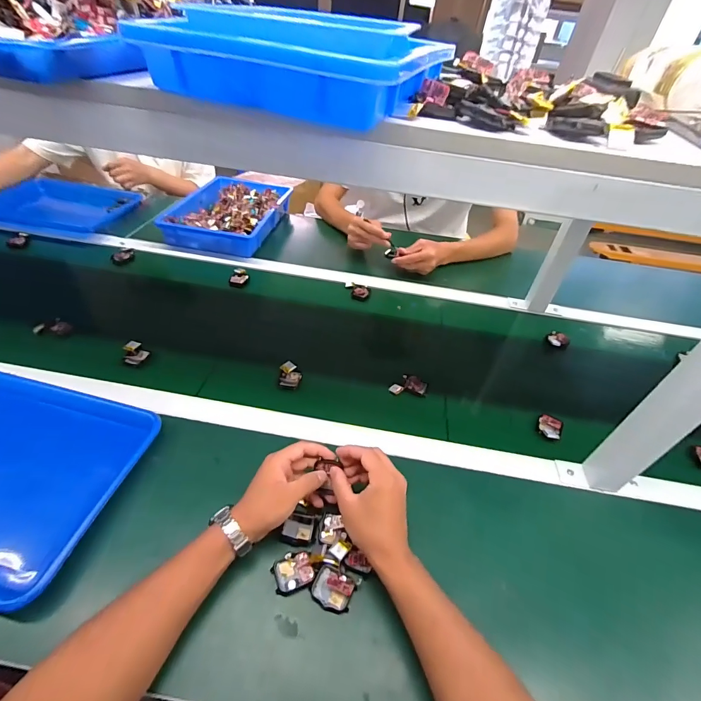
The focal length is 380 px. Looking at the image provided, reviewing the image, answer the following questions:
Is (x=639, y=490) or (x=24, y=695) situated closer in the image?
(x=24, y=695)

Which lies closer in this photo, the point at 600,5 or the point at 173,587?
the point at 173,587

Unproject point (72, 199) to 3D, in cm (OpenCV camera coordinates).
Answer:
(-76.8, -41.6, 103.9)

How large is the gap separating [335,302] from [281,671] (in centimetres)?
65.8

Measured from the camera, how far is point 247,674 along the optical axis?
369 millimetres

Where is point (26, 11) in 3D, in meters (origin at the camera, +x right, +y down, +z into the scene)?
(-0.246, -0.258, 0.286)

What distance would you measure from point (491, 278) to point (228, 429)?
2.579 ft

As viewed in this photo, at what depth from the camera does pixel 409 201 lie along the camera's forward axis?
3.596 ft

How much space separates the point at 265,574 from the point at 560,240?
30.10 inches

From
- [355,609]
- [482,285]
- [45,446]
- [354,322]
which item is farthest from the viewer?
[482,285]

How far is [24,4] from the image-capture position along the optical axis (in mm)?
290

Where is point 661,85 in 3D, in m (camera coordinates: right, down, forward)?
(0.356, -0.303, 0.430)

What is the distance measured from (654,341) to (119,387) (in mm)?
1174

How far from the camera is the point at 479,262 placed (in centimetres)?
100.4

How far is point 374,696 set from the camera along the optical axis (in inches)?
14.27

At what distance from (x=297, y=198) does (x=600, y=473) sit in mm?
2041

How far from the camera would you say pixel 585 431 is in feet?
2.245

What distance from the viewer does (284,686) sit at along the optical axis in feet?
1.187

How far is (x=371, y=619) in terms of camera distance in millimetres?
408

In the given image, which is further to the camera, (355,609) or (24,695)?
(355,609)

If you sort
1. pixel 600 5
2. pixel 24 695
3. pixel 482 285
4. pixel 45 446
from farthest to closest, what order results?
1. pixel 600 5
2. pixel 482 285
3. pixel 45 446
4. pixel 24 695

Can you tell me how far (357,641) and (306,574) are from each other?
8.3 cm

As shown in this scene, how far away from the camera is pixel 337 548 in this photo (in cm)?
44.1
